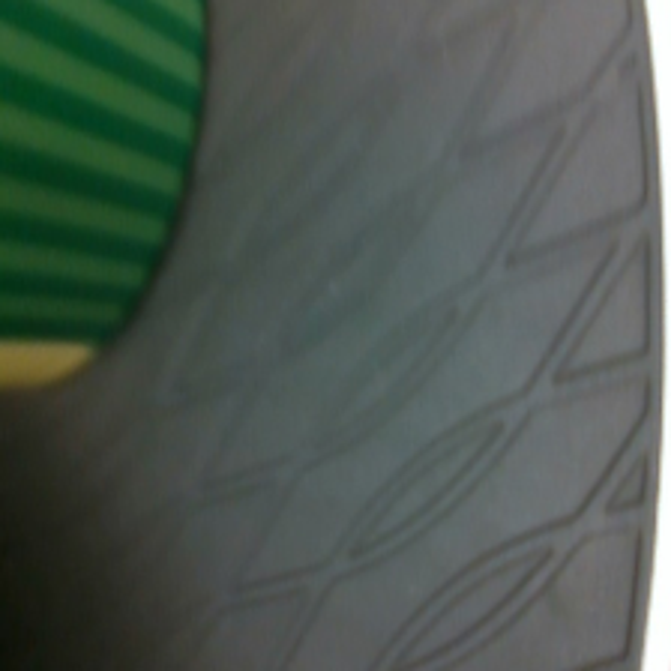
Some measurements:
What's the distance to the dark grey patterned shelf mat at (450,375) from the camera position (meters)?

0.082

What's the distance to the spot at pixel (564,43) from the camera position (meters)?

0.078

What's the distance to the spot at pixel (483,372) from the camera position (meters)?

0.080

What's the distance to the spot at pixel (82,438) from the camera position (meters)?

0.103

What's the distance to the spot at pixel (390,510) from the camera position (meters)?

0.084

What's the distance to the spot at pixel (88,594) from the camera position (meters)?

0.102

